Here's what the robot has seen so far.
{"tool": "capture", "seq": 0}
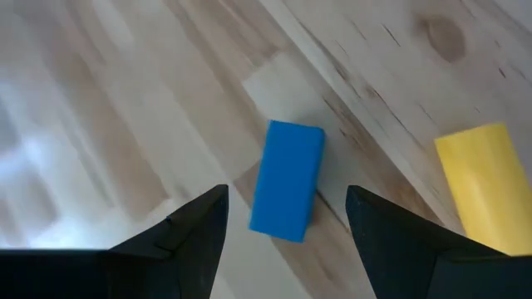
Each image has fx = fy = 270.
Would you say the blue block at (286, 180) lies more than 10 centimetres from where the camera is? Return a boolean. True
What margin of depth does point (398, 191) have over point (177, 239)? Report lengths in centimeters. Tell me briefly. Roughly 8.9 centimetres.
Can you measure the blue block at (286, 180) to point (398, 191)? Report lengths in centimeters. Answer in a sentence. They're about 6.6 centimetres apart.
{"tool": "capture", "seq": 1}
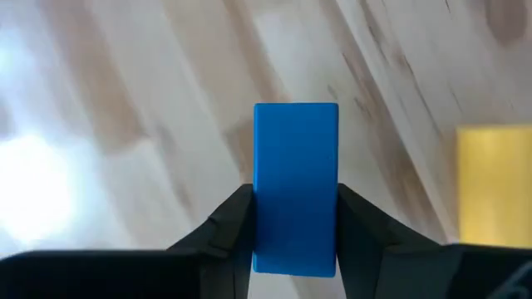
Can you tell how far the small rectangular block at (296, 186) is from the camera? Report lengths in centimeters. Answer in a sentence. The depth is 9.2 centimetres.
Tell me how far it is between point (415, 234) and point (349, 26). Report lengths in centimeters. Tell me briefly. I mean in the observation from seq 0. Somewhere around 13.7 centimetres.
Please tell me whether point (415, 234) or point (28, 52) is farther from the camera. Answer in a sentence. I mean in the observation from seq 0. I think point (28, 52).
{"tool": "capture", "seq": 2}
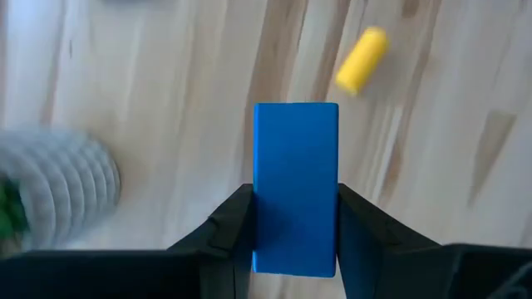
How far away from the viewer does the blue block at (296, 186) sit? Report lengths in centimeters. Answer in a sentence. The camera is 9.2 centimetres from the blue block at (296, 186).
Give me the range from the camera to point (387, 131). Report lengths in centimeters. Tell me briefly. Around 30.3 centimetres.
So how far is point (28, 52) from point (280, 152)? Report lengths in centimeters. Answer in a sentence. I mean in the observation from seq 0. I'd say 24.7 centimetres.
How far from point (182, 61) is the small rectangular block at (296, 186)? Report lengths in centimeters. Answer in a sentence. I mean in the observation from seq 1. I get 10.9 centimetres.
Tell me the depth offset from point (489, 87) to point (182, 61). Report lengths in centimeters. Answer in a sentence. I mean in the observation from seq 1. The gap is 2.8 centimetres.
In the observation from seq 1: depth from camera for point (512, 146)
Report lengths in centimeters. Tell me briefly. Depth: 10.5 centimetres.
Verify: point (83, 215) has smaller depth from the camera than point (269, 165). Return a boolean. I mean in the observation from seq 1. False
